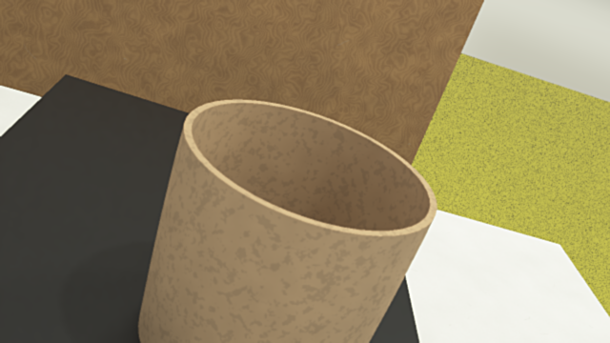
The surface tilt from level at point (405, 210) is 88°.
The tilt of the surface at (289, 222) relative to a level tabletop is 90°.
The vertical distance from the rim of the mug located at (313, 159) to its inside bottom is 7 centimeters.
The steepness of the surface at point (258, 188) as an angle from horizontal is 87°.
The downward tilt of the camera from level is 24°.
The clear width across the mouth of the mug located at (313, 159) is 8 centimeters.
